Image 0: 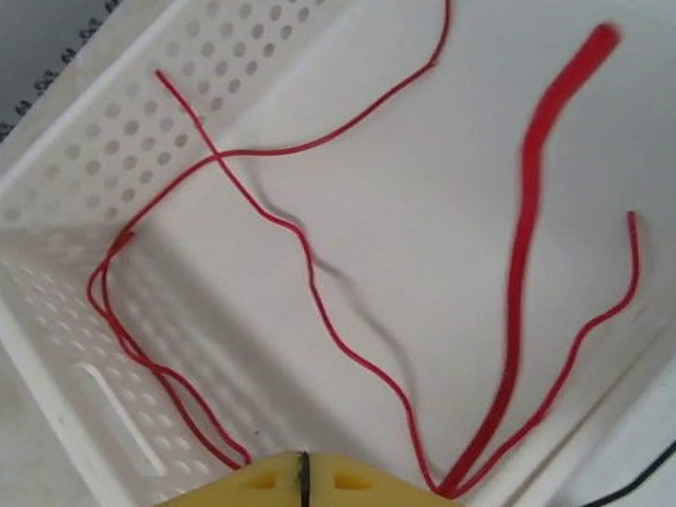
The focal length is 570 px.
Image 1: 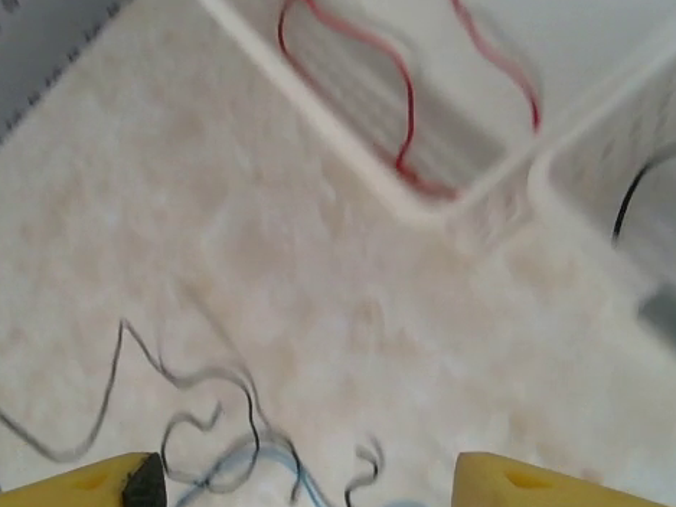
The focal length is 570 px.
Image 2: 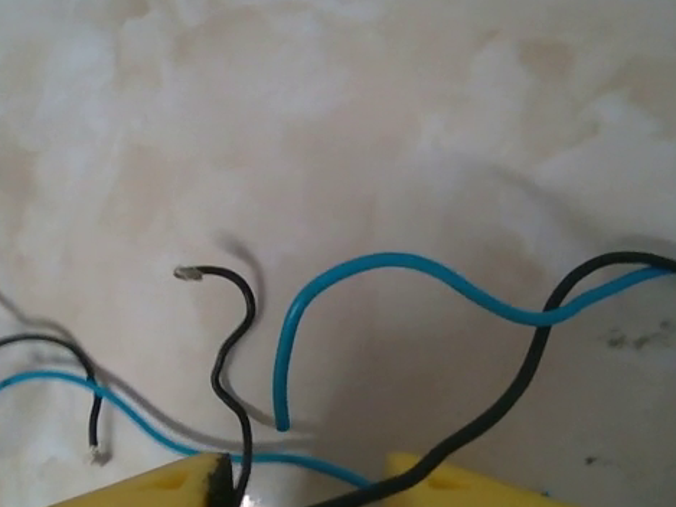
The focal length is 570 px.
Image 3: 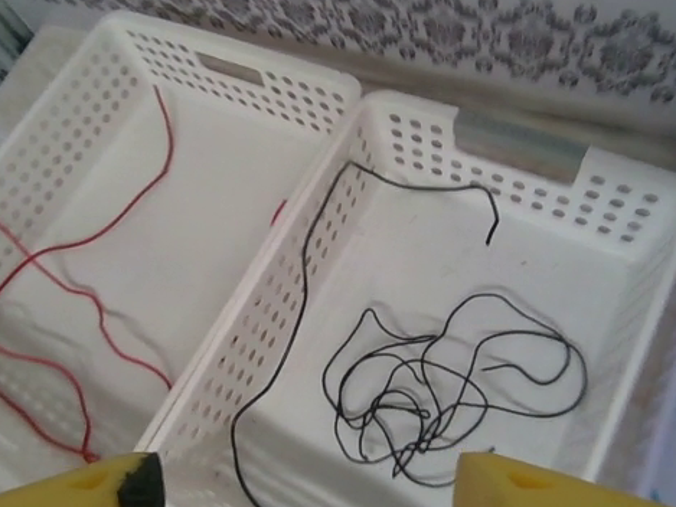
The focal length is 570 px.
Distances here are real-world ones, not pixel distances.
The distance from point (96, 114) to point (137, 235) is 12.2 cm.
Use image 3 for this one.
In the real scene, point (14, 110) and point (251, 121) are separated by 27.4 cm, point to point.
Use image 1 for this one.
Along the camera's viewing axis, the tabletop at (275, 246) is 34.9 cm out.
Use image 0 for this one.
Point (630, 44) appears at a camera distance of 28.8 cm.
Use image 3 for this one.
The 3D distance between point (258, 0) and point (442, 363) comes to 31.8 cm.
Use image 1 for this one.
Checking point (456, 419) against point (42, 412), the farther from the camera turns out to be point (42, 412).
